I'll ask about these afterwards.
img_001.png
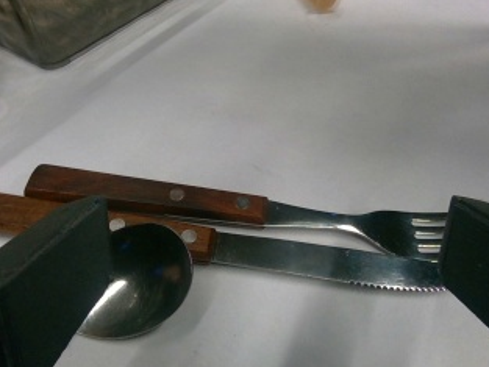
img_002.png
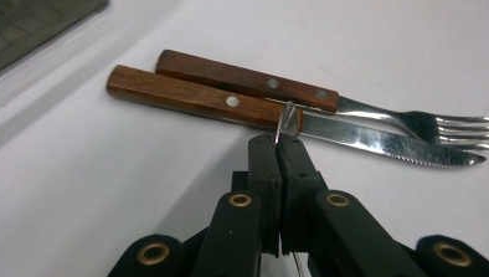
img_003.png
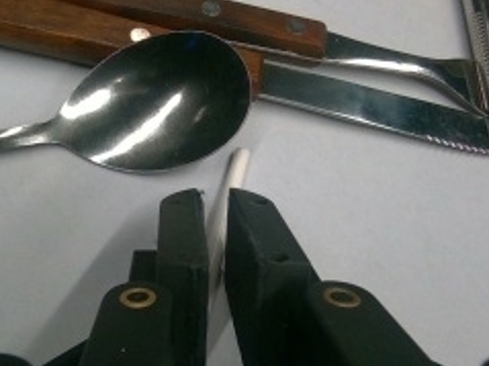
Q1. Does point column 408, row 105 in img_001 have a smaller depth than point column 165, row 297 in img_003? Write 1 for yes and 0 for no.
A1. 0

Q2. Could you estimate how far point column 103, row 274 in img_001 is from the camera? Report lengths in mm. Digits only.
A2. 84

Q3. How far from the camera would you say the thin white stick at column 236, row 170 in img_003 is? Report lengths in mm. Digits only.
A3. 123

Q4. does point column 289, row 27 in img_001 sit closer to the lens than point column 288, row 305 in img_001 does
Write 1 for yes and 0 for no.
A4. 0

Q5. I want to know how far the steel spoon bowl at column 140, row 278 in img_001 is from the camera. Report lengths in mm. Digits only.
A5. 113

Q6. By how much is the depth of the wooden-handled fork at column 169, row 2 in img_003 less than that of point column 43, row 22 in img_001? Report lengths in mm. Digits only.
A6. 42

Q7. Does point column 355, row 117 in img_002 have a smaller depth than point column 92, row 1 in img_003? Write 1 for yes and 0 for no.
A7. 0

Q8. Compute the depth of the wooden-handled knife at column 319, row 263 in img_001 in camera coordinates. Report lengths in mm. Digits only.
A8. 131

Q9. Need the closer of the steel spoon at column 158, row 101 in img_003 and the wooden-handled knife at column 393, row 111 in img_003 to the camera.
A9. steel spoon

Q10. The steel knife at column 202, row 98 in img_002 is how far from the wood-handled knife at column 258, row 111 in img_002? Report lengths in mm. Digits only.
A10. 28

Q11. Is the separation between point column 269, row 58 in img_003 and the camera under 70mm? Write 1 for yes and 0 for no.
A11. 0

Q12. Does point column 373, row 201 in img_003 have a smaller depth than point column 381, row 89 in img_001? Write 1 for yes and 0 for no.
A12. 1

